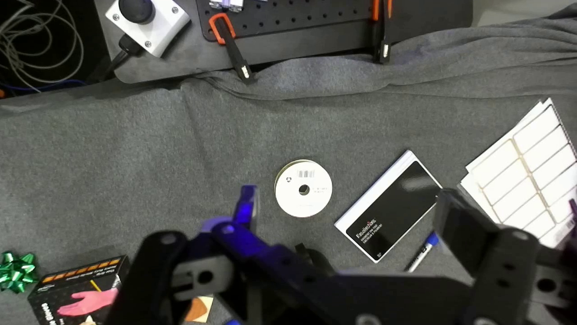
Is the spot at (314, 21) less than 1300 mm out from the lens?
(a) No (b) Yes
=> (b)
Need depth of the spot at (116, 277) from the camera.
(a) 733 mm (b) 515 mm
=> (b)
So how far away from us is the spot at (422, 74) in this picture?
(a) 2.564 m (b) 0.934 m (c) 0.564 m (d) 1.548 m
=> (c)
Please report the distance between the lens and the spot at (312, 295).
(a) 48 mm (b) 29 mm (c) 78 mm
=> (c)
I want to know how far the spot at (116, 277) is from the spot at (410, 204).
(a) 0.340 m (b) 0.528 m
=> (b)
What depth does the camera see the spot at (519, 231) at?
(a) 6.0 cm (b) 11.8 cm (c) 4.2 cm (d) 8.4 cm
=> (b)
